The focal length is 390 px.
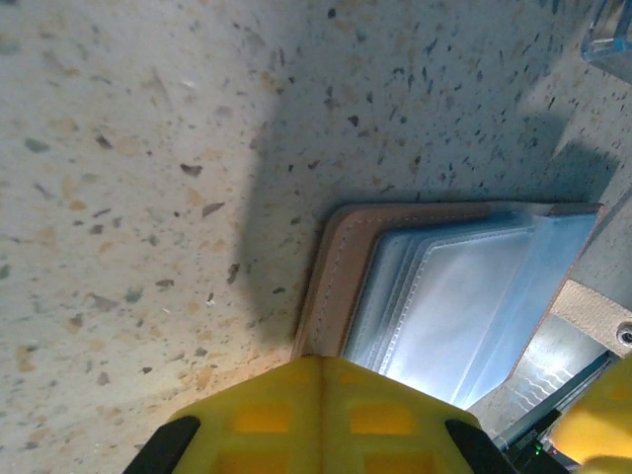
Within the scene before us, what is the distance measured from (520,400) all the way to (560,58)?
299mm

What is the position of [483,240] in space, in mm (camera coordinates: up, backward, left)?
(-1, -103, -45)

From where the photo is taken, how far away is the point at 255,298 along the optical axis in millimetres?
77

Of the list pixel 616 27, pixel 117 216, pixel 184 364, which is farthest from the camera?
pixel 616 27

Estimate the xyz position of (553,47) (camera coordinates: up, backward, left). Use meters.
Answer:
(0.049, -0.098, -0.062)

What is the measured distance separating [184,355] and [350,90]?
5.7cm

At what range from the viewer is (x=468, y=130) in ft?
0.306

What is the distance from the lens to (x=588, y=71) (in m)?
0.116

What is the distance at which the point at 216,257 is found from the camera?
6.7cm

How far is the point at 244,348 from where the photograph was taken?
0.082 m

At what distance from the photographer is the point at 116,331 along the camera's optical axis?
0.062 m

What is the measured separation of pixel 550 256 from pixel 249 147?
136mm

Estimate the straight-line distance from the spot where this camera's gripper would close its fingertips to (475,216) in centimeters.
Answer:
6.1

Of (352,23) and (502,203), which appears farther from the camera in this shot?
(502,203)

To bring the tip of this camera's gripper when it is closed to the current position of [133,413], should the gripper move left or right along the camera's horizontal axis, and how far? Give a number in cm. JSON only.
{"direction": "left", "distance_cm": 3.6}

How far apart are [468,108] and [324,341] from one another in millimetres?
64

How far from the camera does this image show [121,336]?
2.47 inches

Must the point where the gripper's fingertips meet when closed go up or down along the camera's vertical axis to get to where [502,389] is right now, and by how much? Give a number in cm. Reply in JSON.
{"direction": "down", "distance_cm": 6.8}

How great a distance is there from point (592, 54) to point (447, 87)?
0.062 metres

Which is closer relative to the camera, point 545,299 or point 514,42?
point 514,42

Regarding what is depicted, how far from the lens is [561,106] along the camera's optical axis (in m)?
0.116

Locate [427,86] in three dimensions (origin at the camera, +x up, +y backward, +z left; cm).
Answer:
(3.0, -7.8, -2.3)

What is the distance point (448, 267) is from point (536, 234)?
52mm

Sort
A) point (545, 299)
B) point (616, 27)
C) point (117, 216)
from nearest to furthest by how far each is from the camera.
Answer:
1. point (117, 216)
2. point (616, 27)
3. point (545, 299)

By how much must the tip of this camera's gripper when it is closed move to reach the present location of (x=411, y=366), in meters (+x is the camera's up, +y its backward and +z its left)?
(-0.004, -0.019, -0.027)

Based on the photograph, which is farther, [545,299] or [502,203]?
[545,299]

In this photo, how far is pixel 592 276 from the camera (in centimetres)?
25.2
